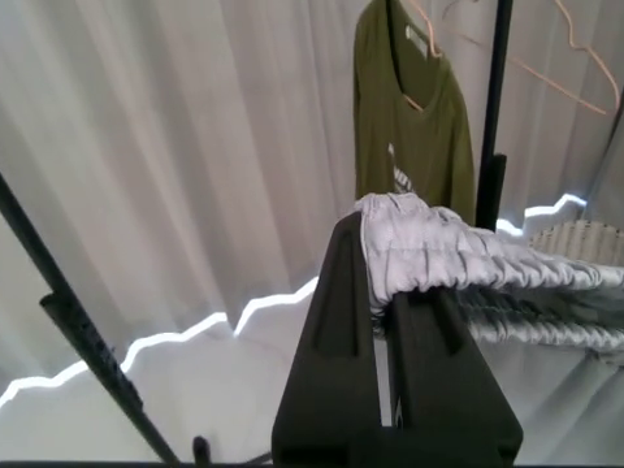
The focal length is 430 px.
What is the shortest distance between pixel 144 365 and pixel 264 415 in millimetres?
468

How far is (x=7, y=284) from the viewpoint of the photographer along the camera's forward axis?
3.959ft

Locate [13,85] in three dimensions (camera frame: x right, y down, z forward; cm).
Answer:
(-66.1, -33.1, 96.8)

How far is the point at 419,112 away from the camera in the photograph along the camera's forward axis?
1.892ft

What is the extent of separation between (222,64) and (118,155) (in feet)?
1.181

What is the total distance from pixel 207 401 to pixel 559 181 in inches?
65.17

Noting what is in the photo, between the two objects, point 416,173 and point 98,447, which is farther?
point 98,447

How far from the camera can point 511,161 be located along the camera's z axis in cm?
162.3

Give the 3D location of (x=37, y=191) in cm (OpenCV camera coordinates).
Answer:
(-69.8, -10.7, 110.6)

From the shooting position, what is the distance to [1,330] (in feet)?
4.191

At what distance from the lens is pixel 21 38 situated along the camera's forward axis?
36.59 inches

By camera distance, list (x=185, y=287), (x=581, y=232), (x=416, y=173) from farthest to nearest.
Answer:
1. (x=185, y=287)
2. (x=581, y=232)
3. (x=416, y=173)

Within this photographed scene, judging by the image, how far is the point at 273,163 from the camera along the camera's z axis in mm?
1288

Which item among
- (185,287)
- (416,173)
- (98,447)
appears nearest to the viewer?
(416,173)

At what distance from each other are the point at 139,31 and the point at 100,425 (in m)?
1.075

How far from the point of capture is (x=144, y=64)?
103.3cm

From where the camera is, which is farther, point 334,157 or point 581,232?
point 334,157

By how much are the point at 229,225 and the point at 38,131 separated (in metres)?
0.555

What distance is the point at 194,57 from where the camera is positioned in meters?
1.061

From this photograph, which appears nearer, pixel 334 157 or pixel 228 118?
pixel 228 118

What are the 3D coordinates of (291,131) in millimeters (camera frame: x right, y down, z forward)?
(-57, -299, 1253)

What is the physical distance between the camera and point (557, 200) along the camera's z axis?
1.858 meters

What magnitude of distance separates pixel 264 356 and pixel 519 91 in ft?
4.168
